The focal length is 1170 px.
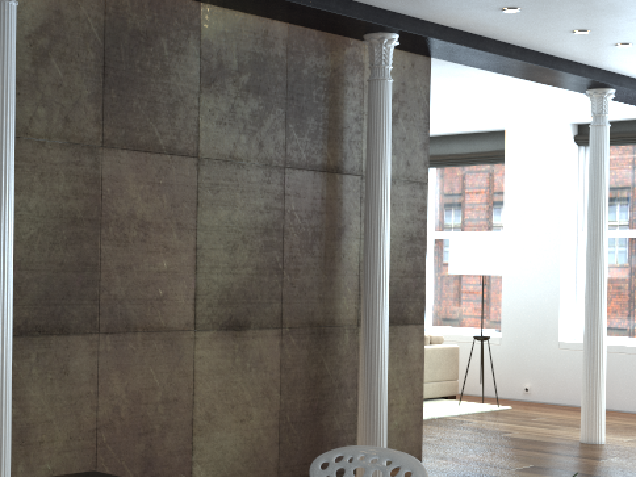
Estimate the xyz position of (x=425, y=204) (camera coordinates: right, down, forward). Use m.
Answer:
(0.75, -0.24, 8.46)

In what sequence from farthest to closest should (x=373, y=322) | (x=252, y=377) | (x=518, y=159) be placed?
(x=518, y=159), (x=373, y=322), (x=252, y=377)

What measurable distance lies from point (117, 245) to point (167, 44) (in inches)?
47.0

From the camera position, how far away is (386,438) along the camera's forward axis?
8120mm

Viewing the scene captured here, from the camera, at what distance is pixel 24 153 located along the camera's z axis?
5.80 m

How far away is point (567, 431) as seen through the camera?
10.5 meters

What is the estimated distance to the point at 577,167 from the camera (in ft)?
42.6

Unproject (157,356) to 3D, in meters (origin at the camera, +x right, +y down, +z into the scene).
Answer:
(-0.90, 0.67, 6.49)

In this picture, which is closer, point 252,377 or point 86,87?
point 86,87

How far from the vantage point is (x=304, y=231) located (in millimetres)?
7460

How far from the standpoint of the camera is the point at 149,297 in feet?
21.1

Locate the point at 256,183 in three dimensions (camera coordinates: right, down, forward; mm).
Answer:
(-375, -336, 7123)

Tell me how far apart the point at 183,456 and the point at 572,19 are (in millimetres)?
3706

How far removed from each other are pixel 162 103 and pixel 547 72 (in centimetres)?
368

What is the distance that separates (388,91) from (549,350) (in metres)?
5.89

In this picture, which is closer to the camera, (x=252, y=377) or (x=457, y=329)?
(x=252, y=377)

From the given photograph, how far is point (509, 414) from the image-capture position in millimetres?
11650

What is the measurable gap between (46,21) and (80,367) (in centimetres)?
181

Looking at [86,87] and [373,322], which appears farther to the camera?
[373,322]

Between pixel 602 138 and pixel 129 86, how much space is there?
191 inches

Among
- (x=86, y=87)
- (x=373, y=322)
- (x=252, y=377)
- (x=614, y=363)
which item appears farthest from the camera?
(x=614, y=363)

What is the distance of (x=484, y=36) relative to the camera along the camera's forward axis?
823cm

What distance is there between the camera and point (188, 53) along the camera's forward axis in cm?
669
